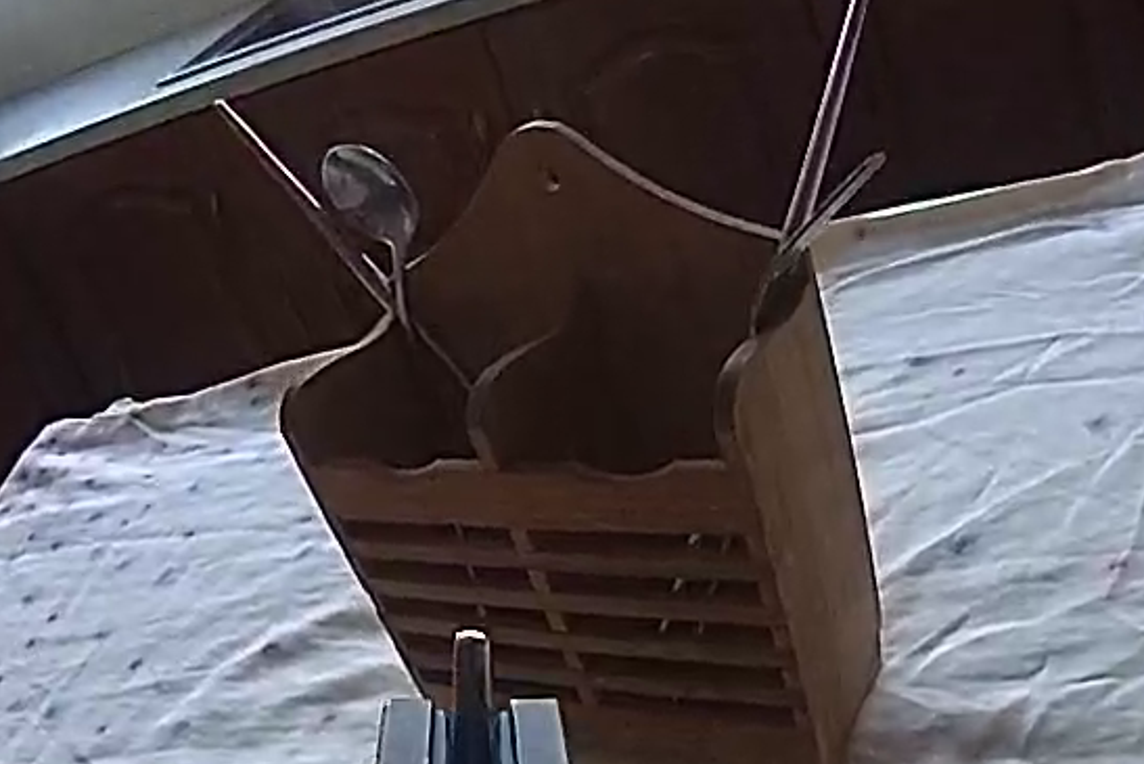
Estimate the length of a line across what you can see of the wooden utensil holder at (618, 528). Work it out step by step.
True span ≈ 17.9 cm
Edges: (360, 341), (877, 606)
Apparent span = √((877 − 360)² + (606 − 341)²) = 581 px
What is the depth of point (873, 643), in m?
0.384
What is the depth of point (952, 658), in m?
0.376
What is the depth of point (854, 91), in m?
1.306
